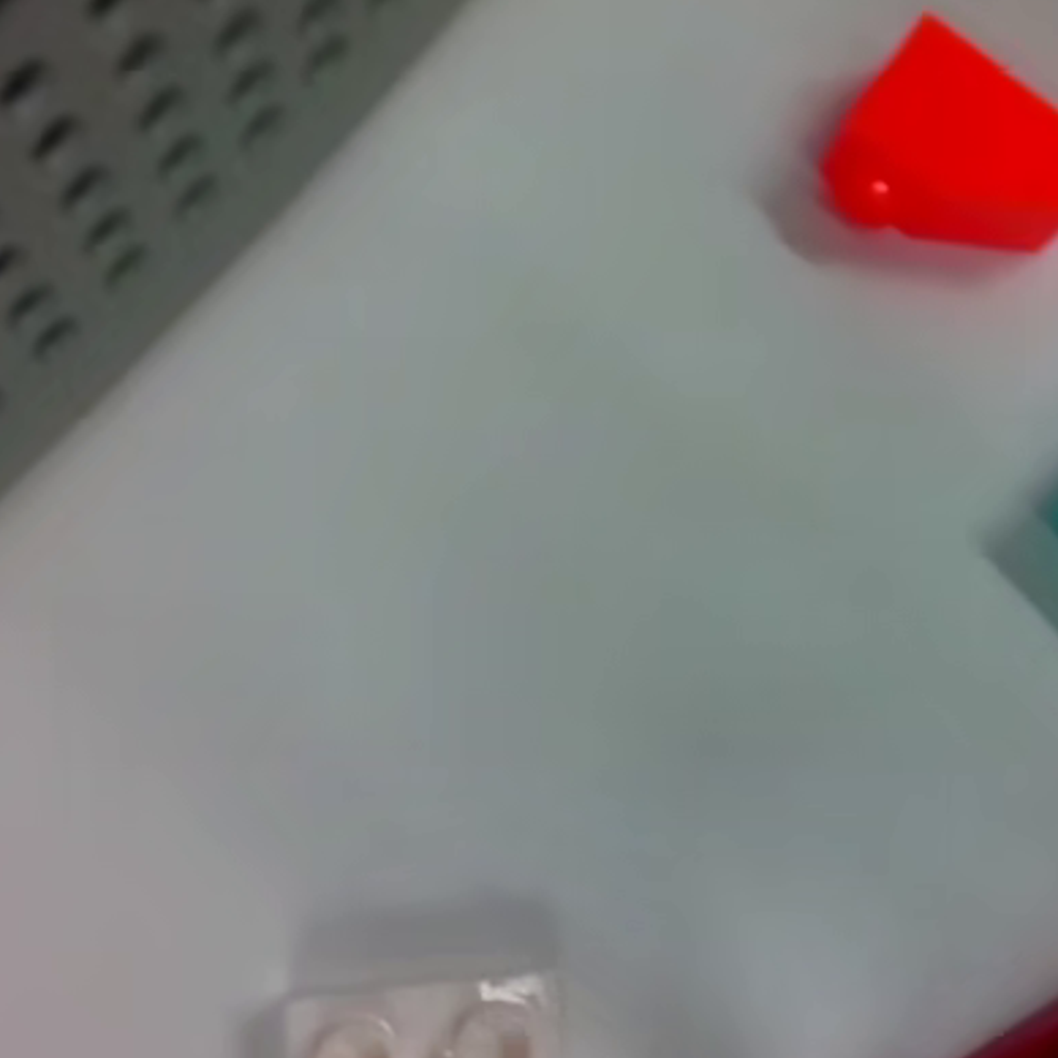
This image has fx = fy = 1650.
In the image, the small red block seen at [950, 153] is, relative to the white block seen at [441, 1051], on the right.
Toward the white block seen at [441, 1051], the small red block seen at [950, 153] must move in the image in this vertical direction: down.
